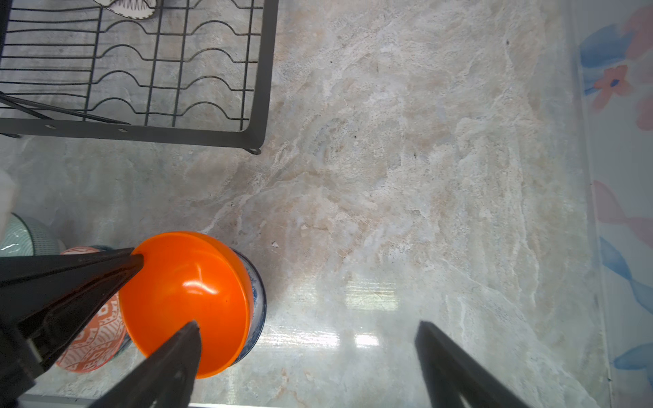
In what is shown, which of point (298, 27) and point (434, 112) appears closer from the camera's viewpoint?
point (434, 112)

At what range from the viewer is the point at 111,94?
0.327 m

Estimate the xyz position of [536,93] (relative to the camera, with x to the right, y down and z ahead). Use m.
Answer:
(0.282, -0.128, 0.282)

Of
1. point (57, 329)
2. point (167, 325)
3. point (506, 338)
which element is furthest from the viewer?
point (506, 338)

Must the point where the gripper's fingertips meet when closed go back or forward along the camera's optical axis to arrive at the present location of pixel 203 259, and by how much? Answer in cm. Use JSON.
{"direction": "forward", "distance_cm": 10.4}

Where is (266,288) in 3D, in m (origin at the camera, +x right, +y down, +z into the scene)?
(-0.054, 0.099, 0.288)

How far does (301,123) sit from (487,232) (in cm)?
26.2

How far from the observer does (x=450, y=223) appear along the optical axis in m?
0.277

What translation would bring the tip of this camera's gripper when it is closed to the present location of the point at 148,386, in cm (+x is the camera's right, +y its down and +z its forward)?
(-4.4, -0.2, -3.0)

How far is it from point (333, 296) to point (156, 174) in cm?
28.1

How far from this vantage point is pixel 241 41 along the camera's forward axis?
12.37 inches

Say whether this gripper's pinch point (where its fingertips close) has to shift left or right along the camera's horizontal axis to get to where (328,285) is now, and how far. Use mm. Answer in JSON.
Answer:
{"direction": "right", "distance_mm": 25}

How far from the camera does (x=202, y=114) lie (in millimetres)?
314

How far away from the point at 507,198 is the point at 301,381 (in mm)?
323

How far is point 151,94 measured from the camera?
321 millimetres

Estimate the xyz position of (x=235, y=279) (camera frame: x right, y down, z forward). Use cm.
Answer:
(-5.5, 5.3, 17.1)

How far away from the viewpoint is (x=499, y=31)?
292 millimetres

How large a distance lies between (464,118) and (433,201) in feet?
0.352

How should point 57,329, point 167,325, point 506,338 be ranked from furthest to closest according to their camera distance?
point 506,338 → point 167,325 → point 57,329

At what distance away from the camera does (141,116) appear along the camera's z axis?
32.1 cm

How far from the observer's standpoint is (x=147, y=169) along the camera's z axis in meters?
0.316

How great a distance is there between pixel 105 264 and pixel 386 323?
0.912 ft

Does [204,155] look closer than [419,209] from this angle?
No

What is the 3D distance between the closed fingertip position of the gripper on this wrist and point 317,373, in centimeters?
22.8

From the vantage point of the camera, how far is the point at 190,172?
0.310 m

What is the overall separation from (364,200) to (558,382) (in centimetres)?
28.0
